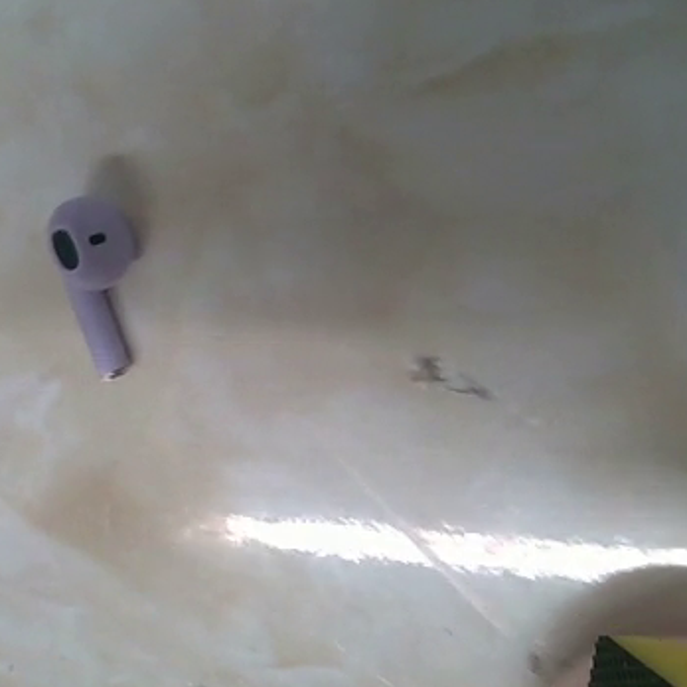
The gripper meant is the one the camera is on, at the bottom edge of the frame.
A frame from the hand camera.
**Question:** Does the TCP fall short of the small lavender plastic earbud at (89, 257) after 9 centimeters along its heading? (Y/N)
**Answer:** N.

